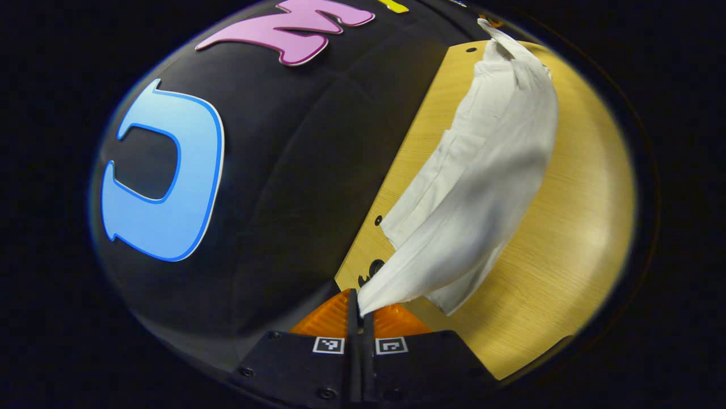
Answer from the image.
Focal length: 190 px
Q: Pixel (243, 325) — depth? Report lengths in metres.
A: I'd say 0.298 m.
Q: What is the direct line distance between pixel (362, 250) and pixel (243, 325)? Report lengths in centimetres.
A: Looks like 41.0 cm.
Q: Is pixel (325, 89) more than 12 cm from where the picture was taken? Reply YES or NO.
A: YES
